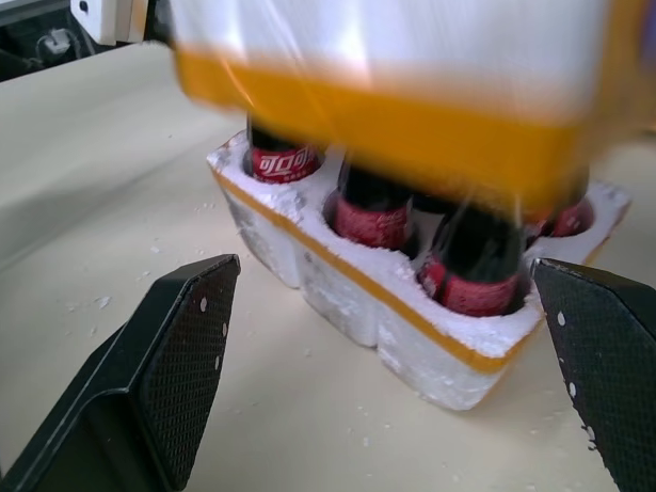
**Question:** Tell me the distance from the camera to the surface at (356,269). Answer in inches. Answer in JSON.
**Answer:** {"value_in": 9.3}

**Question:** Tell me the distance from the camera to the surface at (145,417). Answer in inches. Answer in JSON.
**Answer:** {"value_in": 2.3}

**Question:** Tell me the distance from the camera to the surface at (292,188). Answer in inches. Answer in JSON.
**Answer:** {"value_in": 11.5}

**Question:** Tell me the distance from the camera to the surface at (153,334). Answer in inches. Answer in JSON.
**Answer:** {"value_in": 2.5}

